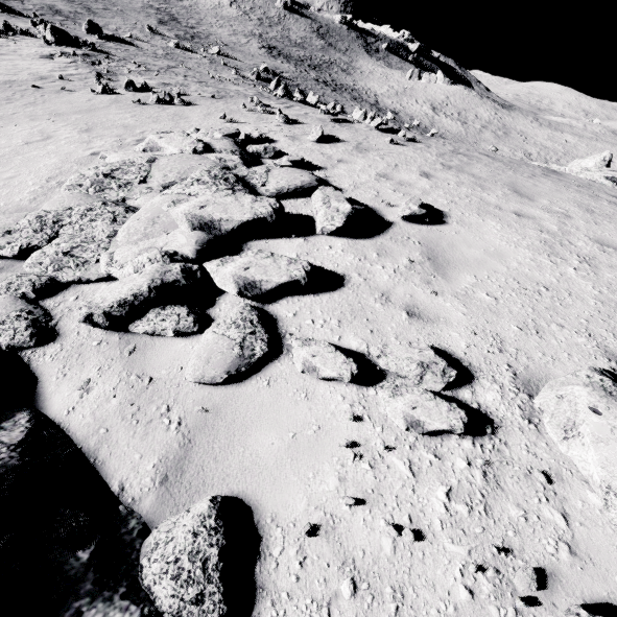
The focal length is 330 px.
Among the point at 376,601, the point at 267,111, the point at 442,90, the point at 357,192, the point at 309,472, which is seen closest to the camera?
the point at 376,601

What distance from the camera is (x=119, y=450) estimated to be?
2.75 m

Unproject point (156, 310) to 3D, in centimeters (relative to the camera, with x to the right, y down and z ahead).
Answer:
(-172, 2, 372)

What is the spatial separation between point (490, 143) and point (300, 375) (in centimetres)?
6383

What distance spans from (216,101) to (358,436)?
609 inches

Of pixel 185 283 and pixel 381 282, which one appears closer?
pixel 185 283

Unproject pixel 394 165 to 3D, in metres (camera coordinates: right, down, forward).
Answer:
(2.11, -3.55, 8.26)

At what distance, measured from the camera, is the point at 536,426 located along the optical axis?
292cm

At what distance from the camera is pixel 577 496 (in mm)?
2525

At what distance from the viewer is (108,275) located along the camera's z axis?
4.34 meters

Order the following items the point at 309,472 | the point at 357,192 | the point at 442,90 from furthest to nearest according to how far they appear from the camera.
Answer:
the point at 442,90 → the point at 357,192 → the point at 309,472

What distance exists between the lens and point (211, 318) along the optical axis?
3.87 m

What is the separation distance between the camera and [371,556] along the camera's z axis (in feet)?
7.39

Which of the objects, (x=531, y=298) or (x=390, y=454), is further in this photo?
(x=531, y=298)

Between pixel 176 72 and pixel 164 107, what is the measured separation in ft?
51.8

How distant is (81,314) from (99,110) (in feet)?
37.6

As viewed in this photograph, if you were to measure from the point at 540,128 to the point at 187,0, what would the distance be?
82.8m

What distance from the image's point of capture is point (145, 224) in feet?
15.5

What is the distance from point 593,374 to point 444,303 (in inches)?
60.6

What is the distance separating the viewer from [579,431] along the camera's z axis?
2.59 meters

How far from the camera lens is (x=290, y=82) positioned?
46.1m

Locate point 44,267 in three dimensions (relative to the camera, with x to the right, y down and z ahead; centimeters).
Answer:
(-351, -54, 433)

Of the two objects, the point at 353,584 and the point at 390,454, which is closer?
the point at 353,584
